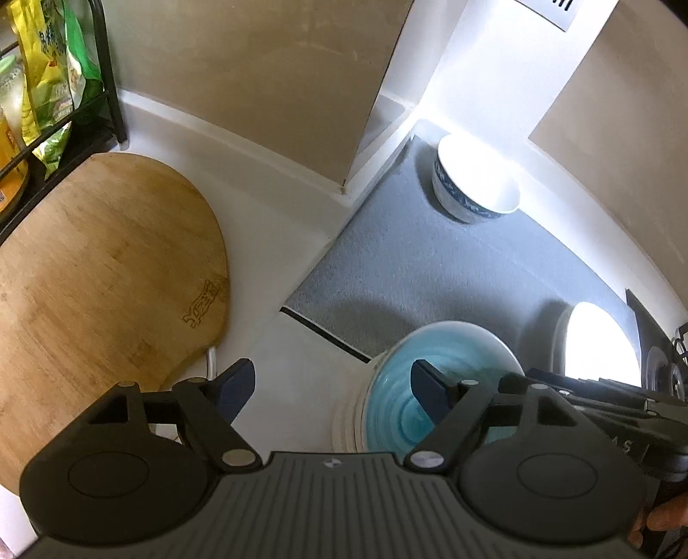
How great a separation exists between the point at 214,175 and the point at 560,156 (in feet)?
1.787

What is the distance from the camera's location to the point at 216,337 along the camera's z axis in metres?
0.221

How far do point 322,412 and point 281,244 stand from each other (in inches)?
5.87

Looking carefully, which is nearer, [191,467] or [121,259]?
[191,467]

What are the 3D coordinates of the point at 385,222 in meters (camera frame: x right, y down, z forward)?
(0.048, -0.066, 0.319)

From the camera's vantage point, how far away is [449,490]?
4.9 cm

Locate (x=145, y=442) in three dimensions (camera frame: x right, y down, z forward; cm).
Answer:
(-4.4, 3.5, 5.8)

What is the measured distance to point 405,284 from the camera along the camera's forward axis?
0.961 feet

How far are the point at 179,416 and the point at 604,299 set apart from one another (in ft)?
1.769

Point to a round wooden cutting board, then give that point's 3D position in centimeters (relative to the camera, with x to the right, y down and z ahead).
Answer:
(99, 267), at (-19.4, -1.7, 21.0)

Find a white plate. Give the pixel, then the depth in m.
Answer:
(598, 340), 0.314 m

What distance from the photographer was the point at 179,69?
21.8cm

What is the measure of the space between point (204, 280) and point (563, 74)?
0.439m

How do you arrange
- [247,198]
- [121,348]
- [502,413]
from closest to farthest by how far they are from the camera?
[502,413], [121,348], [247,198]

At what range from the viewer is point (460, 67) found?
0.994ft

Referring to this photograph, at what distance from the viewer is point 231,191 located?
0.978 ft

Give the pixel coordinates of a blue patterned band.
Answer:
(452, 191)

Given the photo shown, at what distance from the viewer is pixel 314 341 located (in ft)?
0.820

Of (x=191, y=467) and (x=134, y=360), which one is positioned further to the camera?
(x=134, y=360)

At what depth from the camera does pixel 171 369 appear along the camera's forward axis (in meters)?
0.199
